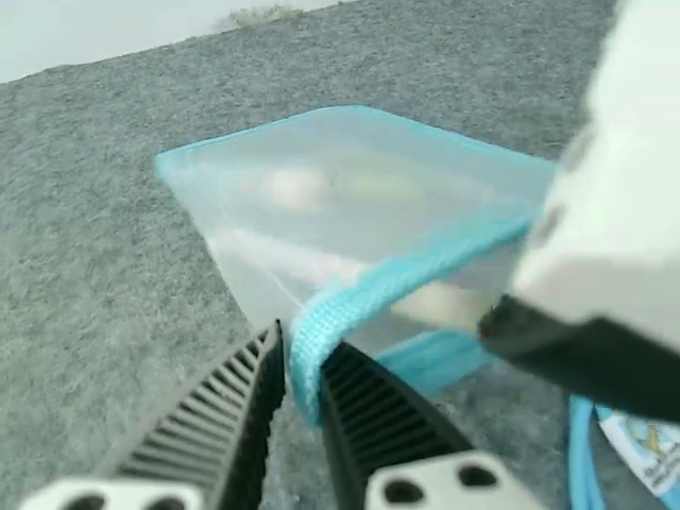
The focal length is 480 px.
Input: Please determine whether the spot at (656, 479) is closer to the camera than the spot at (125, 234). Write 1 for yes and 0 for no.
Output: 1
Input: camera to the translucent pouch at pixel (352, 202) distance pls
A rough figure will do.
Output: 242 mm.
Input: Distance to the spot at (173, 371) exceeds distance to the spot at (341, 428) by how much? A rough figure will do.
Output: 117 mm.
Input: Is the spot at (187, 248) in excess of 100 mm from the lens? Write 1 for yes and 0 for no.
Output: 1
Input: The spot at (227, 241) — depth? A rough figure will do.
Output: 239 mm.
